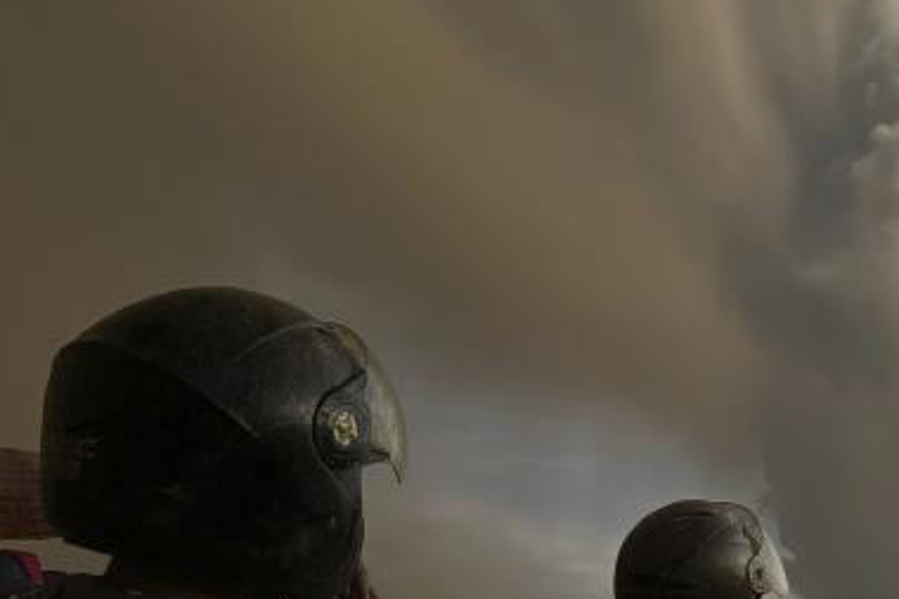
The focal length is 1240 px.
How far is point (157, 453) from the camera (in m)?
1.151
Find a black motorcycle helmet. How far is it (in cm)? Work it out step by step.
Location: (218, 441)
Opposite edges: (43, 398), (403, 474)
Apparent size = sqrt((403 - 43)^2 + (474 - 398)^2) = 368 px
Physical size: about 34.9 cm
Depth = focal length * physical size / apparent size = 1240 * 34.9 / 368 = 117.6 cm
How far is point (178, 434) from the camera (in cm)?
115.8
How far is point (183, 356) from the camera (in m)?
1.184
